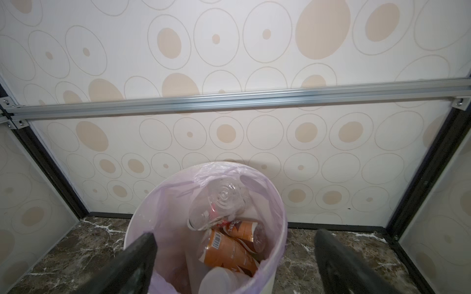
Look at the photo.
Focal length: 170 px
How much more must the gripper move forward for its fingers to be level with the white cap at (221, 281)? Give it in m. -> 0.069 m.
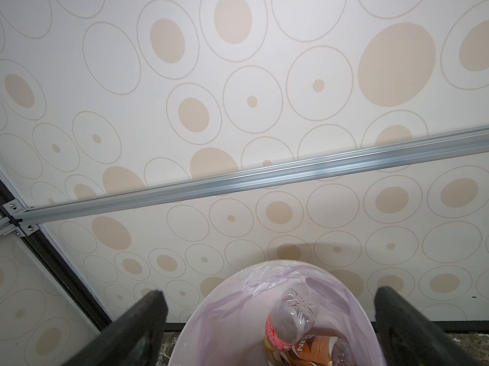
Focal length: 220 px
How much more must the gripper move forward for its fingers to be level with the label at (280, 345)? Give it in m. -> 0.140 m.
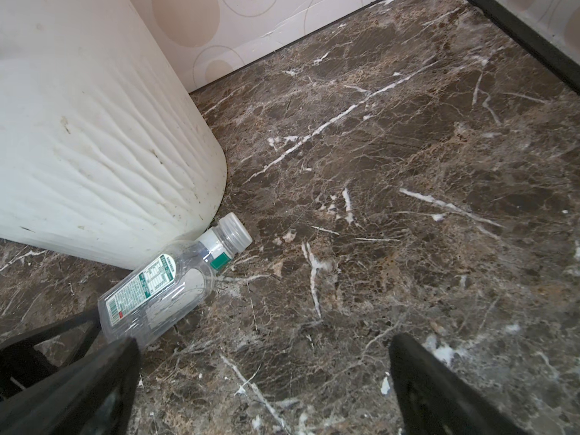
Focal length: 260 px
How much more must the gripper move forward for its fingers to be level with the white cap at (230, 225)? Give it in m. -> 0.176 m.
